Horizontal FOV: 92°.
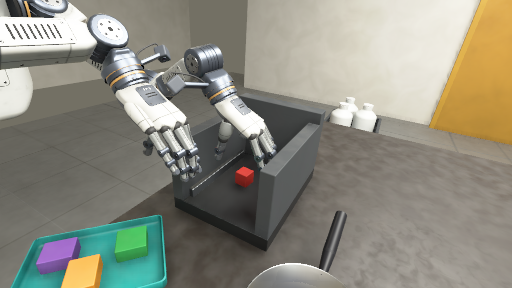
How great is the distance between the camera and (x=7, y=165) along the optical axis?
2.017 metres

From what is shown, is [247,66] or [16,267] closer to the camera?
[16,267]

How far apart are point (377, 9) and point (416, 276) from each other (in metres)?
3.768

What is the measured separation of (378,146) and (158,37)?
5.733m

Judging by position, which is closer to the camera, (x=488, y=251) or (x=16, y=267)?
(x=488, y=251)

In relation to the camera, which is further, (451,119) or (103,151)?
(451,119)

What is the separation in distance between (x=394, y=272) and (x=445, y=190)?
0.400 metres

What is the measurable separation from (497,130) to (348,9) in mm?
2464

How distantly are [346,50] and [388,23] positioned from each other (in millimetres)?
606

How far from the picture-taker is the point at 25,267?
415 mm

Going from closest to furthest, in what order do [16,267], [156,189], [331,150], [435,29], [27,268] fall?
[27,268], [331,150], [16,267], [156,189], [435,29]

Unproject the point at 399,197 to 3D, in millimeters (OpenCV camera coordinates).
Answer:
(391, 146, 678)

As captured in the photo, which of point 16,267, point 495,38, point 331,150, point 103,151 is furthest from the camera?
point 495,38

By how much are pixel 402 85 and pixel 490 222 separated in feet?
11.241

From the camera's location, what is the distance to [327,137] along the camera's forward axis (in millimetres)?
1002

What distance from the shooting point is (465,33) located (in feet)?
9.882

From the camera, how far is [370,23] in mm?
3431

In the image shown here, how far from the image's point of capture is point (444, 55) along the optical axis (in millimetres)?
3182

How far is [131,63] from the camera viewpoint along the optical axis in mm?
389

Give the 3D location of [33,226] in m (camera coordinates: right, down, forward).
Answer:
(-1.330, 0.493, 1.489)

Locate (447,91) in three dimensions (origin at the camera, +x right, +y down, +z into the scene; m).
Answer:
(2.472, -0.678, 3.215)

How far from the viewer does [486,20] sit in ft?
9.217

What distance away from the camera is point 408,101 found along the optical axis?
11.676 ft
